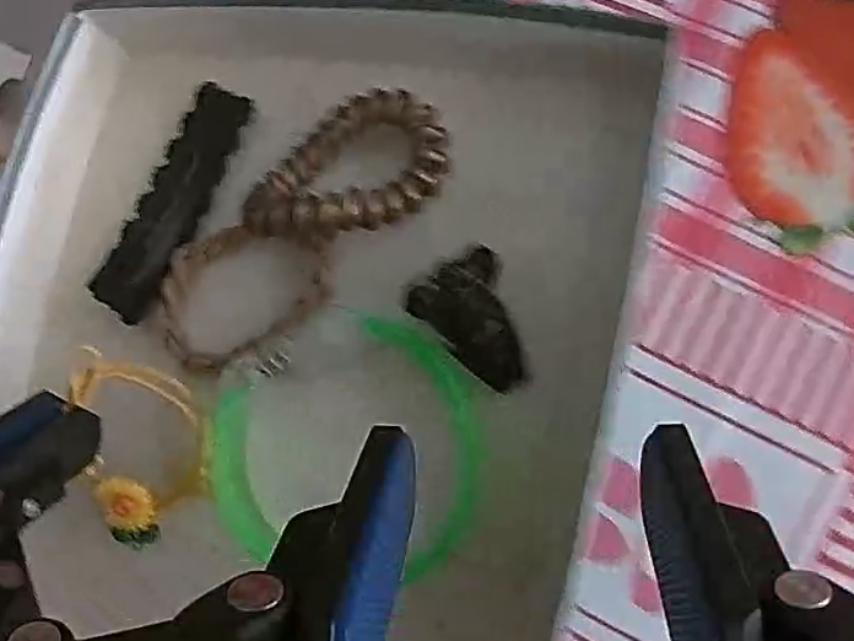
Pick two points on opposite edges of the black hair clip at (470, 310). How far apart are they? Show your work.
Actual span ≈ 3.6 cm
Edge pixels: (439, 266), (522, 383)
Span in the image = √((522 − 439)² + (383 − 266)²) = 143 px
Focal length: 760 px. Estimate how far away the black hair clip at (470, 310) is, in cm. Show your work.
Distance from the camera = focal length × actual span ÷ span in the image = 760 × 3.6 ÷ 143 = 19.1 cm
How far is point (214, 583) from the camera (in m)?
0.195
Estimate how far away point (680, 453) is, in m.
0.109
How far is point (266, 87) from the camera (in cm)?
22.9
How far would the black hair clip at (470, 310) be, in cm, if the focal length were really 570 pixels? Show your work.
Distance from the camera = focal length × actual span ÷ span in the image = 570 × 3.6 ÷ 143 = 14.3 cm
